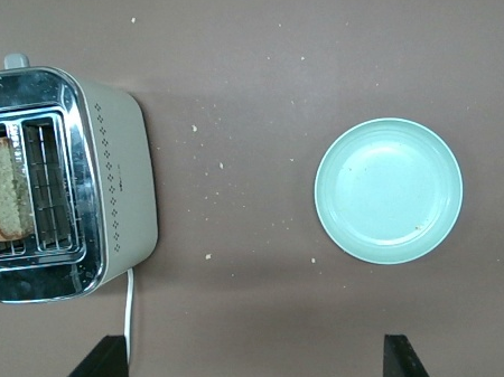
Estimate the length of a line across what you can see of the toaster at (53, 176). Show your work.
Actual size ≈ 24.2 cm
Endpoints: (35, 67), (73, 297)
Apparent size = √((73 - 35)² + (297 - 67)²) = 233 px
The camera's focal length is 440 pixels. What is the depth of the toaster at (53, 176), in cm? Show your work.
Distance from the camera = focal length × actual size / apparent size = 440 × 24.2 / 233 = 45.7 cm
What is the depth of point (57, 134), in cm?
44.2
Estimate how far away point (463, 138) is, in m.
0.60
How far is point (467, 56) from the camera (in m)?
0.59
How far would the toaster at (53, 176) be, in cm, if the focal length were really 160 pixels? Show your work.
Distance from the camera = focal length × actual size / apparent size = 160 × 24.2 / 233 = 16.6 cm
